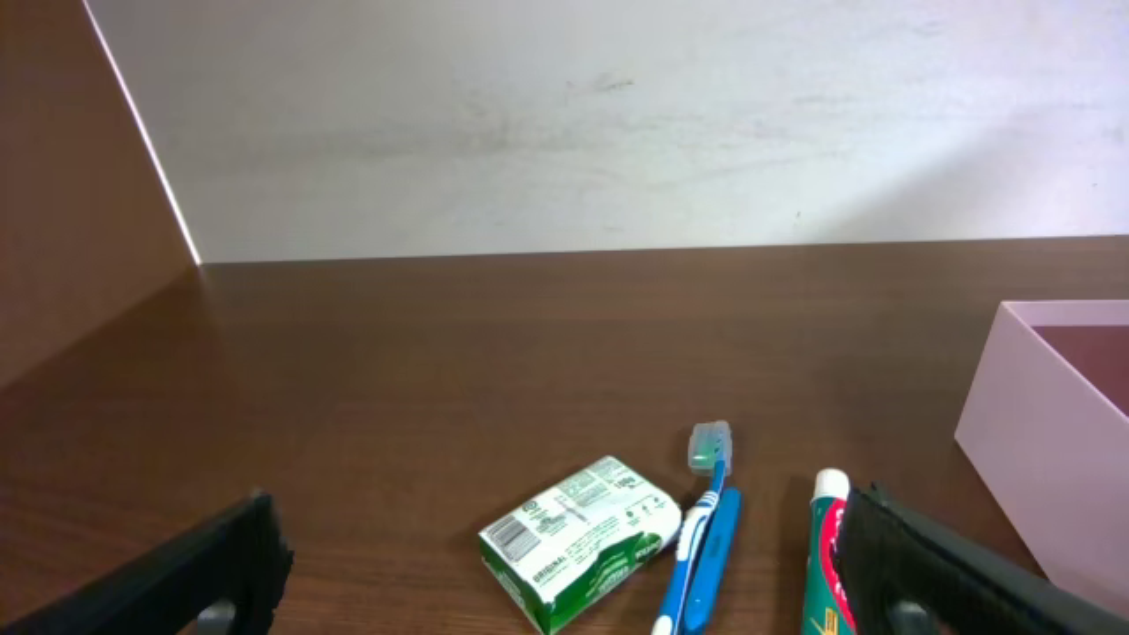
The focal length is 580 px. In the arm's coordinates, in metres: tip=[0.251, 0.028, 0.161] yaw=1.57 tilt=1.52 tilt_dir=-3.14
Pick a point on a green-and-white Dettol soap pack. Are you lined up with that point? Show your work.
Green-and-white Dettol soap pack: pixel (574, 540)
Spot straight below the gripper: below the image
Gap right in the image: about -0.007 m
Gap up in the image: about 0.110 m
Image right, in the arm's axes = (cos(yaw), sin(yaw)) = (cos(1.57), sin(1.57)) = (0.001, 1.000)
Image up, in the arm's axes = (-sin(yaw), cos(yaw)) = (-1.000, 0.001)
Move = gap right * image right + gap up * image up = -0.007 * (0.001, 1.000) + 0.110 * (-1.000, 0.001) = (-0.110, -0.007) m
Target = tip + move = (0.251, 0.028) + (-0.110, -0.007) = (0.141, 0.021) m
Length of the move = sqrt((-0.110)^2 + (-0.007)^2) = 0.110 m
Lined up (within 0.02 m)? 0.110 >= 0.02, so no
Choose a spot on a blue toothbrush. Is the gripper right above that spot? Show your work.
Blue toothbrush: pixel (711, 440)
Spot straight below the gripper: below the image
Gap right in the image: about 0.073 m
Gap up in the image: about 0.191 m
Image right, in the arm's axes = (cos(yaw), sin(yaw)) = (cos(1.57), sin(1.57)) = (0.001, 1.000)
Image up, in the arm's axes = (-sin(yaw), cos(yaw)) = (-1.000, 0.001)
Move = gap right * image right + gap up * image up = 0.073 * (0.001, 1.000) + 0.191 * (-1.000, 0.001) = (-0.191, 0.073) m
Target = tip + move = (0.251, 0.028) + (-0.191, 0.073) = (0.060, 0.101) m
Length of the move = sqrt((-0.191)^2 + 0.073^2) = 0.204 m
Lined up (within 0.02 m)? 0.204 >= 0.02, so no
